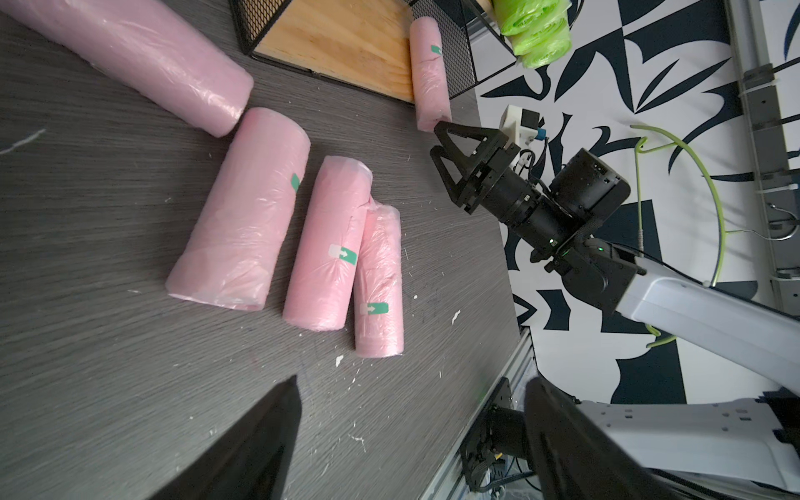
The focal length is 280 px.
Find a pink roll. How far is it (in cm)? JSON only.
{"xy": [223, 269], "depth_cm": 16.4}
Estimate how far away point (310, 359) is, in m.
0.253
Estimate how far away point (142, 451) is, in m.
0.161
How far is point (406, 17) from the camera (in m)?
0.433
